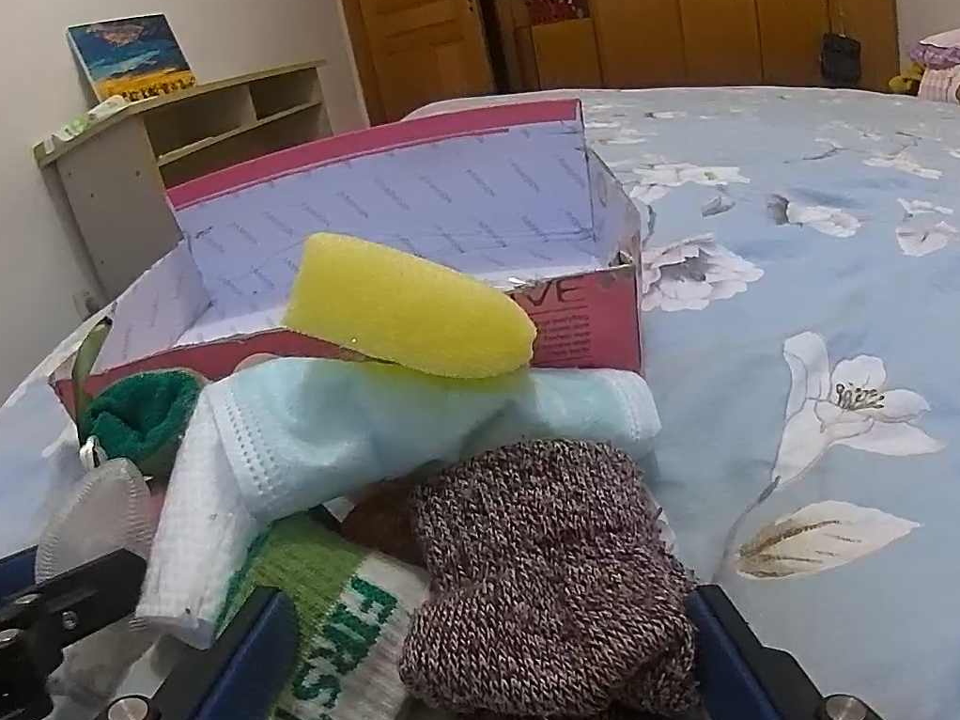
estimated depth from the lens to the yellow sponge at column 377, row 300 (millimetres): 124
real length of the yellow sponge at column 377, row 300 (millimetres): 57
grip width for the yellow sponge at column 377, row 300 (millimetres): 24
